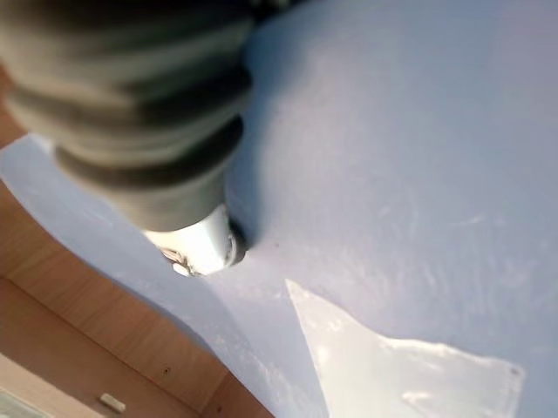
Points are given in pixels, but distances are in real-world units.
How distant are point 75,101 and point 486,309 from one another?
11.5cm

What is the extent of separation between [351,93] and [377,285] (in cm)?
6.2

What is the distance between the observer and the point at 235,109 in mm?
67

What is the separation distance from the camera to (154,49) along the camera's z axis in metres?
0.048

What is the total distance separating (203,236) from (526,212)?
3.26 inches

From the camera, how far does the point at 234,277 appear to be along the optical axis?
0.138 m

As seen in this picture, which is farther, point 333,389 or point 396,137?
point 333,389

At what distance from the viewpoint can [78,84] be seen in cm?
4.9

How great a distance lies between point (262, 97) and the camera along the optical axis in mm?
76

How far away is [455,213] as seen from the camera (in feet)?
0.229

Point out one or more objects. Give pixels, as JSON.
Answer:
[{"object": "clear label pocket", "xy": [411, 367]}]

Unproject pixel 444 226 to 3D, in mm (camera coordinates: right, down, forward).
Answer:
(47, 1, 73)

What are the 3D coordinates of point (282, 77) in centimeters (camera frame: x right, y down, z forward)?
(0.4, -3.7, 7.0)

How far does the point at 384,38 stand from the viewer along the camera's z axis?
0.057m

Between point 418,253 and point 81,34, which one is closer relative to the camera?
point 81,34

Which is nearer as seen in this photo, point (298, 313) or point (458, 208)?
point (458, 208)

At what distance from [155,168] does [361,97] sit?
1.99 inches

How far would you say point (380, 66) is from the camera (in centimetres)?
6.0
